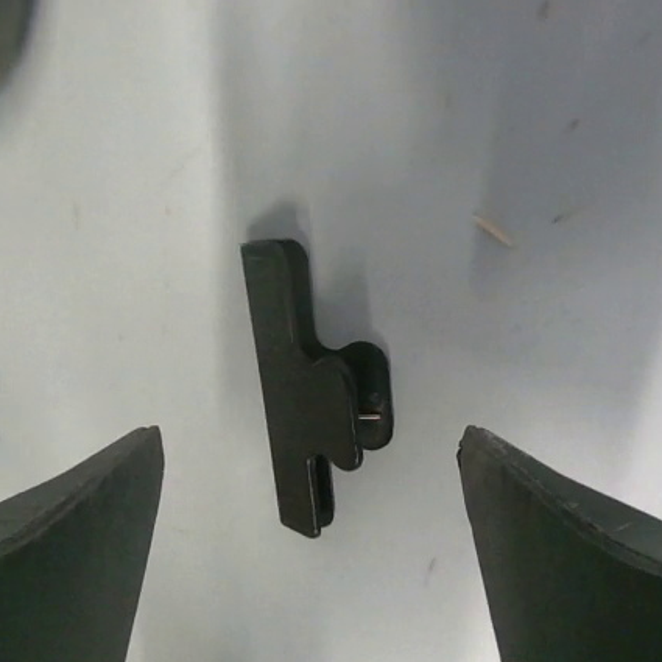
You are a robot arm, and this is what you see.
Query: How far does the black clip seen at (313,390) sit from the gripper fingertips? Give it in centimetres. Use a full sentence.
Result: Measured at the fingertips, my distance to the black clip seen at (313,390) is 4.1 centimetres.
